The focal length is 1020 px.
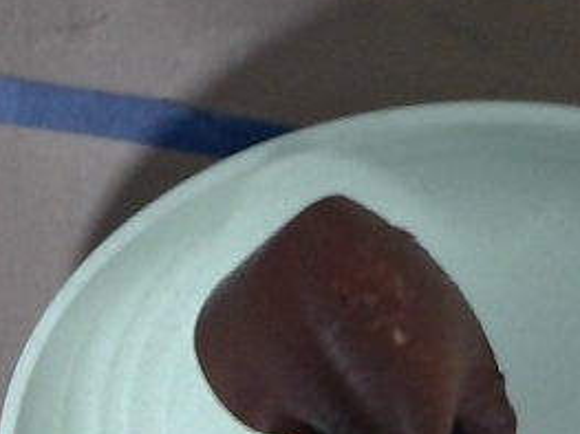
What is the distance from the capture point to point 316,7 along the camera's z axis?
186 millimetres

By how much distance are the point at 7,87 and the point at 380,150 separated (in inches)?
2.97

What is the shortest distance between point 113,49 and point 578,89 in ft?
0.29

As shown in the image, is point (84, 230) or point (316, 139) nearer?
point (316, 139)

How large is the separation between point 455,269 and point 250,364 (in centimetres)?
6.5

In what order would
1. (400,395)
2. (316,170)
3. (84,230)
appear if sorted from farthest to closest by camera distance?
(84,230) → (316,170) → (400,395)

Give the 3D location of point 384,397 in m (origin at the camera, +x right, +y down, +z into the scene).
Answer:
(0.013, 0.025, 0.146)

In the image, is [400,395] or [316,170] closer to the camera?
[400,395]

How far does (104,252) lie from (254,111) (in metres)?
0.04

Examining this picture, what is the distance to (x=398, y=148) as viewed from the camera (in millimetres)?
185

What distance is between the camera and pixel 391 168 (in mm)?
193

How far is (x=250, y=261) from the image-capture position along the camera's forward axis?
0.533ft

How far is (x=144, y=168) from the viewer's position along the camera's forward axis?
208 mm

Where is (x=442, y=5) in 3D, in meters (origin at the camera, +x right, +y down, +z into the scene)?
(0.028, -0.039, 0.183)

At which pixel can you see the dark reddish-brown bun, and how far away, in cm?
[349,342], 14.8 cm

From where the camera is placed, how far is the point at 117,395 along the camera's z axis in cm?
23.0

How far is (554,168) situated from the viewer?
0.19 m

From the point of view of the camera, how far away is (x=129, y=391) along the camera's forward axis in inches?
9.06
